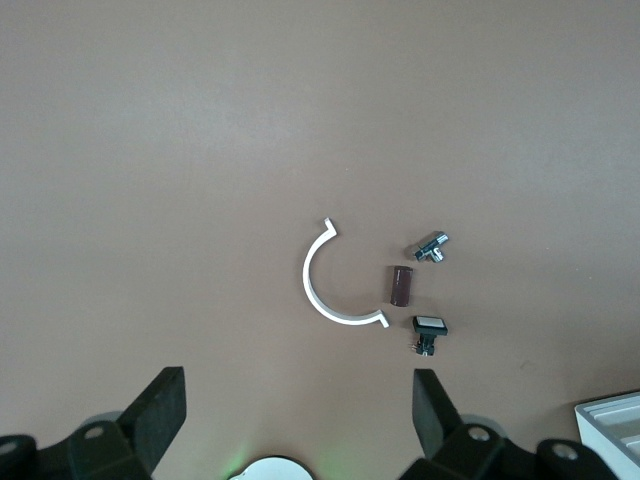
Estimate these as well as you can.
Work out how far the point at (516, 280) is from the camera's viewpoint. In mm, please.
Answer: 626 millimetres from the camera.
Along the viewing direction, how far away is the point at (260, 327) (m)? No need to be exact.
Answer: Approximately 0.66 metres.
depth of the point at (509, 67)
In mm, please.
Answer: 573 millimetres.
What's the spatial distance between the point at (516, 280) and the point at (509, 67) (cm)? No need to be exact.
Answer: About 33 centimetres.
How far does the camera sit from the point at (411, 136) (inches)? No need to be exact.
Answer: It's roughly 23 inches from the lens.
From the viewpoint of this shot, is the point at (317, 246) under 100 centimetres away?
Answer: Yes
